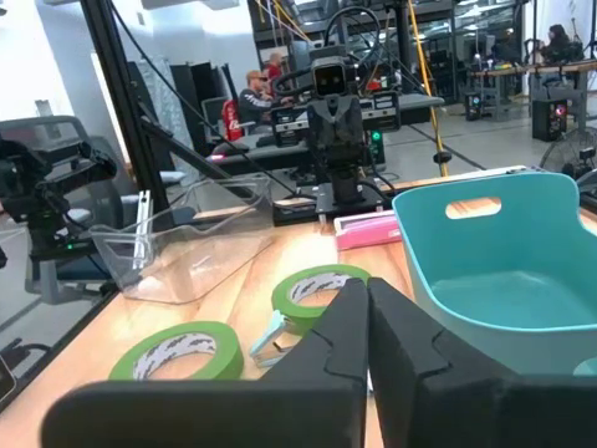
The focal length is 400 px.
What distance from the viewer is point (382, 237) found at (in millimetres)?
625

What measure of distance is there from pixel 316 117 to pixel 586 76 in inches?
195.86

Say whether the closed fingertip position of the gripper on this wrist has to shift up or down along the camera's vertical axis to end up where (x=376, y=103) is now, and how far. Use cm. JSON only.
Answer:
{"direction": "up", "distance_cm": 19.3}

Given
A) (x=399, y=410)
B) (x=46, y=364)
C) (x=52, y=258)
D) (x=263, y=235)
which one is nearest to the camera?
(x=399, y=410)

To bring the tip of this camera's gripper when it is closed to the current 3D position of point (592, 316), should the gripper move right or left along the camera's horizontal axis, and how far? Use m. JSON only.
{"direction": "right", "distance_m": 0.240}

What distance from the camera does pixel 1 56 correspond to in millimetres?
4050

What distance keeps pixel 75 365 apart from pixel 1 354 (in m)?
0.07

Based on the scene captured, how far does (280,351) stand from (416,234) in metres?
0.19

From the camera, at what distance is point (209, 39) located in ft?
15.58

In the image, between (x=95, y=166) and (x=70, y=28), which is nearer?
(x=95, y=166)

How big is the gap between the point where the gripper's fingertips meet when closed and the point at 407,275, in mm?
415

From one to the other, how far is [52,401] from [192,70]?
16.346ft

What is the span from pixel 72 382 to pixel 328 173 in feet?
1.65

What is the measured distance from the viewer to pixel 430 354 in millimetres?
64

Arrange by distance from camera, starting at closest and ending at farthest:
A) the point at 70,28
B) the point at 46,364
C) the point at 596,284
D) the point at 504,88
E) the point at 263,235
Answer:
the point at 596,284
the point at 46,364
the point at 263,235
the point at 70,28
the point at 504,88

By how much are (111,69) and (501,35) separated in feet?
17.25

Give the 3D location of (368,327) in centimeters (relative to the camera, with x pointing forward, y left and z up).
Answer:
(8.0, -1.4, -2.1)

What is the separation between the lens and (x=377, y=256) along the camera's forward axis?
573mm

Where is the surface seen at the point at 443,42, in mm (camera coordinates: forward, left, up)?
(4870, -1804, 2250)

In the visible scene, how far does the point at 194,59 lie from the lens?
4851mm

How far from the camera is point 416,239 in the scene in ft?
1.44

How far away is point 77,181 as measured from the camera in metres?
0.83

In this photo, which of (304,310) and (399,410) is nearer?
(399,410)

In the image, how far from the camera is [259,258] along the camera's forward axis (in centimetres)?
65.5

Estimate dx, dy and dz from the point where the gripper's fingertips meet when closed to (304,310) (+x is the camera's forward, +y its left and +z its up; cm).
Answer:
(31.3, 1.3, -7.1)

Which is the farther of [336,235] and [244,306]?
[336,235]

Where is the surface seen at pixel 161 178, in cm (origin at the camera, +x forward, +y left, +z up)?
(78.1, 25.6, 8.5)
